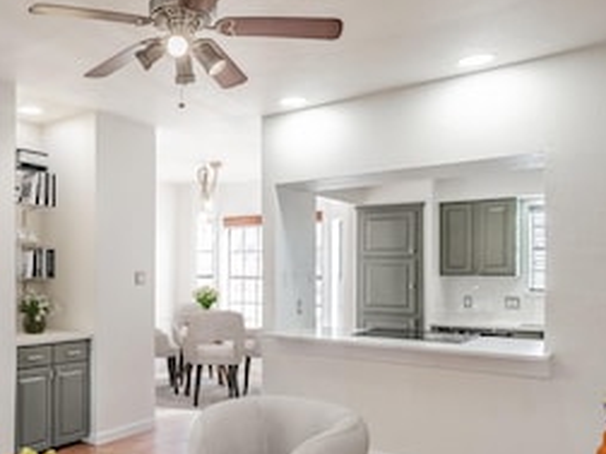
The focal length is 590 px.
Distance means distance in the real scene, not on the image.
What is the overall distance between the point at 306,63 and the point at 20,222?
268 cm

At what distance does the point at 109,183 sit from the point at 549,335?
3.35 m

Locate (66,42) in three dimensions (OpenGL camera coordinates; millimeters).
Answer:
(-1386, 1070, -3290)

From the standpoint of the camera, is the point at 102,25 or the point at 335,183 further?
the point at 335,183

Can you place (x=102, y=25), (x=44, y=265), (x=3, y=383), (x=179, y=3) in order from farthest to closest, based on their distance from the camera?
(x=44, y=265)
(x=3, y=383)
(x=102, y=25)
(x=179, y=3)

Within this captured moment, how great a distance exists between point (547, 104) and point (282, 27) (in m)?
2.37

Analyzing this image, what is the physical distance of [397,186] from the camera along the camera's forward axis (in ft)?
21.5

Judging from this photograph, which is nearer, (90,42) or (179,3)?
(179,3)

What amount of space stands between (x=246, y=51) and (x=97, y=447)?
3.19 meters

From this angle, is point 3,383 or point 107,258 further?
point 107,258

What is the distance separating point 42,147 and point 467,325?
4.41 m

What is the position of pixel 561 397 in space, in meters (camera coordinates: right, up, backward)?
(1.50, -1.09, -4.12)

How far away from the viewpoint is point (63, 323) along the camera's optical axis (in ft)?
15.5

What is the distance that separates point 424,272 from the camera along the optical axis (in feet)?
21.0

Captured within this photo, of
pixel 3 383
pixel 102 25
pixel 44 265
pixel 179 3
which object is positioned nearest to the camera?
pixel 179 3

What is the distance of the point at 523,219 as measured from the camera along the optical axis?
6.27m

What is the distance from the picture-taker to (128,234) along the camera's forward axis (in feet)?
16.4

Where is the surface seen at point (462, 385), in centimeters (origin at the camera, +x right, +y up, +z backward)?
(101, -111, -437)

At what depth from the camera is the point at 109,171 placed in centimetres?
481

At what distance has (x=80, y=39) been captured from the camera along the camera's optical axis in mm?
3284

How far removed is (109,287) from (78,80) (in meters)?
1.72

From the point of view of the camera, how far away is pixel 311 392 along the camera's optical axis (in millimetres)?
4827

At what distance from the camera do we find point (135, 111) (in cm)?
484
